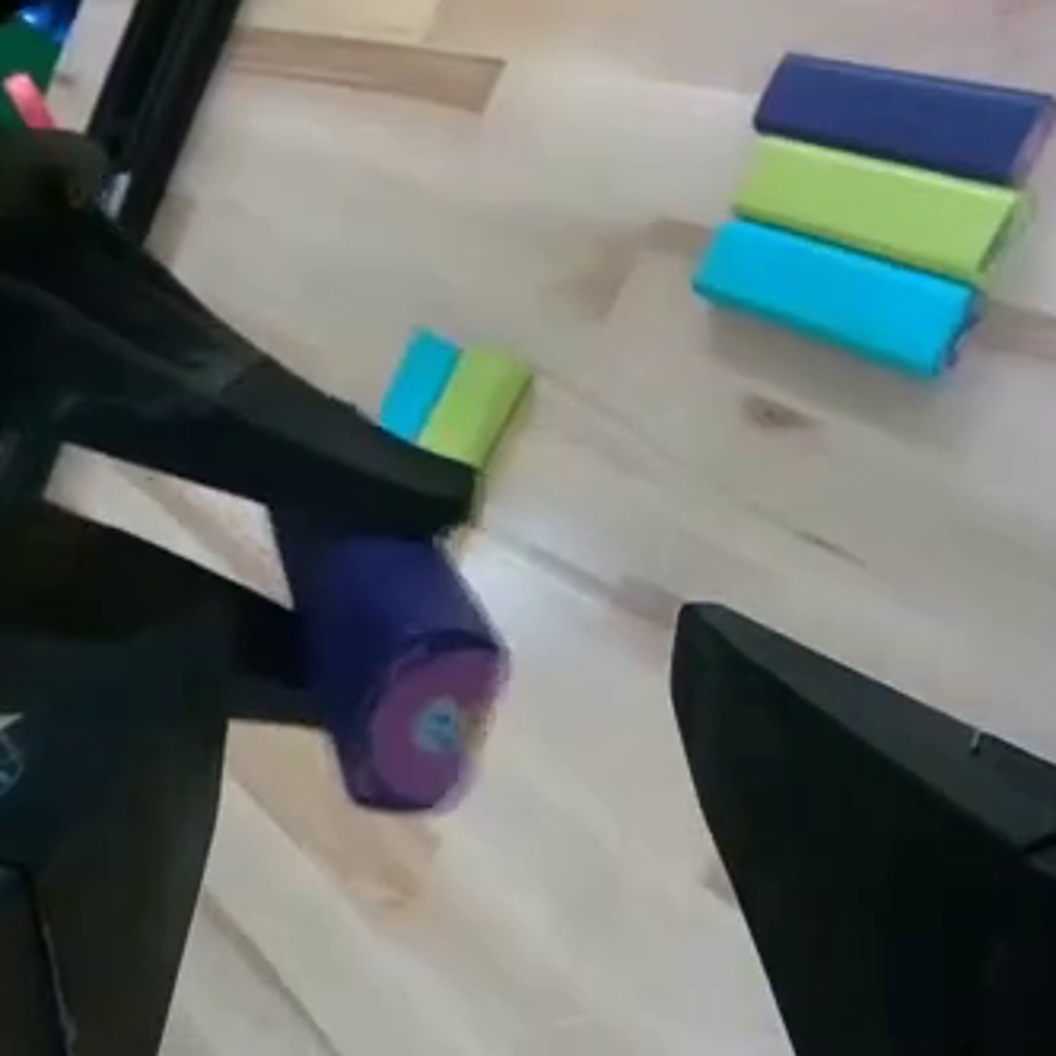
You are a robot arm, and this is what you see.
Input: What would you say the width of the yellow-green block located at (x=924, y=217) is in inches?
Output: Around 1.0 inches
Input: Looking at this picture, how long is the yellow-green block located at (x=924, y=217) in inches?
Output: Around 2.9 inches
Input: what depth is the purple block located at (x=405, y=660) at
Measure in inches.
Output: Around 4.3 inches
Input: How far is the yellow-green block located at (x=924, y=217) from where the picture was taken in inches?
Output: Around 10.6 inches
